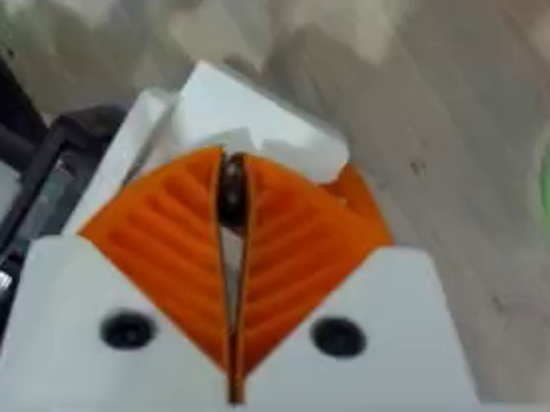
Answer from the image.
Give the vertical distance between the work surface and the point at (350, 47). about 0.0 cm
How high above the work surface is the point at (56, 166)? about 18.0 cm
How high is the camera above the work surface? about 37.1 cm
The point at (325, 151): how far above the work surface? about 16.8 cm
